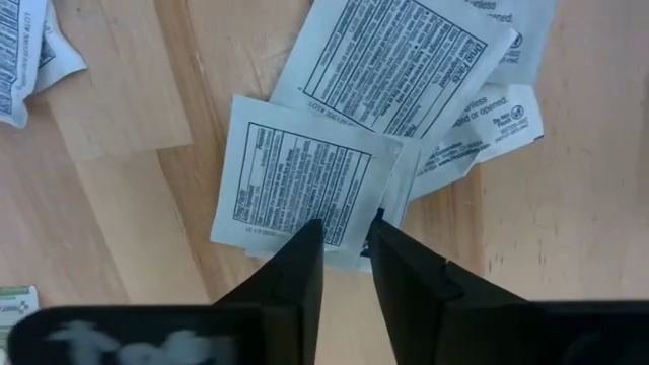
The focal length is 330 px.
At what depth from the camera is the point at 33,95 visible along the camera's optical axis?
103mm

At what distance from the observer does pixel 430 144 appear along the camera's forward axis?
3.82 inches

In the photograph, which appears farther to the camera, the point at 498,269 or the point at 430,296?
the point at 498,269

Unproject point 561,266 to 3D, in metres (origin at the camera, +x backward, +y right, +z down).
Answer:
(-0.109, 0.079, 0.028)

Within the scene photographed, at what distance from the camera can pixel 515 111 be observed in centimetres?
9.2

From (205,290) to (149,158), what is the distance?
0.052 metres

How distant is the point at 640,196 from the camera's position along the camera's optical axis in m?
0.099

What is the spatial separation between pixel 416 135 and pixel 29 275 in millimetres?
152

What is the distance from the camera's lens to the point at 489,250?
10.9 cm

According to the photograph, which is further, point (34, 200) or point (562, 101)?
point (34, 200)

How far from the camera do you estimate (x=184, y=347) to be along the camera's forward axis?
37 mm

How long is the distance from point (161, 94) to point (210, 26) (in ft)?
0.084

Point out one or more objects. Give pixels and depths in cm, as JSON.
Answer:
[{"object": "square white packet", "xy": [303, 183], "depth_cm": 10.3}]

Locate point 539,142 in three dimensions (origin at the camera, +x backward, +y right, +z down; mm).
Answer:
(-96, 64, -12)

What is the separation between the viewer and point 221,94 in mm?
99

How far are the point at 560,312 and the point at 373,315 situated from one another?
9.2 centimetres

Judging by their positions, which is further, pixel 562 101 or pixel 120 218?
pixel 120 218

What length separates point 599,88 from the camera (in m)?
0.091
